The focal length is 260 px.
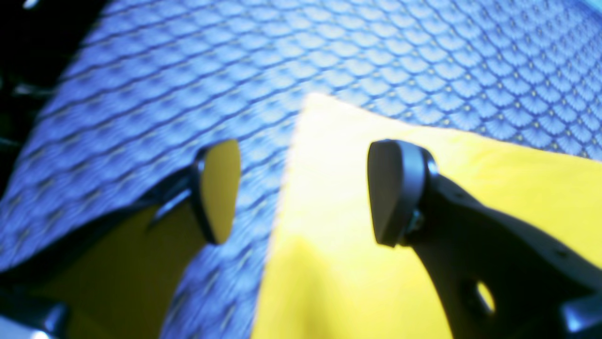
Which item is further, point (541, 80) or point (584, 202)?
point (541, 80)

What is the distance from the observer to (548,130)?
251mm

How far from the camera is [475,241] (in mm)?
64

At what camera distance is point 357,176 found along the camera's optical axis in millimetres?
223

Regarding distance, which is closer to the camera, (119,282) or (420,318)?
(119,282)

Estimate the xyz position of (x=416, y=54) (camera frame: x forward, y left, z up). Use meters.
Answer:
(0.276, -0.120, 0.128)

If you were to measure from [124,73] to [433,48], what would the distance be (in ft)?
1.052

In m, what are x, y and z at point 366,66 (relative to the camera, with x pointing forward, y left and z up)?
(0.267, -0.063, 0.111)

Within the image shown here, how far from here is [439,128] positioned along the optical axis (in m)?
0.244

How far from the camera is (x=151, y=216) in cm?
6.7

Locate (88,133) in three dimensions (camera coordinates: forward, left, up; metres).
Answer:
(0.221, 0.191, 0.034)

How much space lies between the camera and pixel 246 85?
0.249m

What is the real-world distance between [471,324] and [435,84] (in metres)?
0.253

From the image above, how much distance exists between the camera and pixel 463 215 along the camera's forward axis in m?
0.067

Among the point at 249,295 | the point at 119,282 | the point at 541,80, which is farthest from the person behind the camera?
the point at 541,80

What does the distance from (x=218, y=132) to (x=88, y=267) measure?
19.1 cm

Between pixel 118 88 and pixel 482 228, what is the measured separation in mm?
296

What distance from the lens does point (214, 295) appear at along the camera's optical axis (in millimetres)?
186

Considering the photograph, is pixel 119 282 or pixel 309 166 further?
pixel 309 166

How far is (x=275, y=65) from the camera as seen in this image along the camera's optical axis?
0.260 metres

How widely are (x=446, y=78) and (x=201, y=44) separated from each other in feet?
0.842

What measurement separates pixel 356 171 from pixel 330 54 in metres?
0.132

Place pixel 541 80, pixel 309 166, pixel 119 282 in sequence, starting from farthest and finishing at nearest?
pixel 541 80 > pixel 309 166 > pixel 119 282
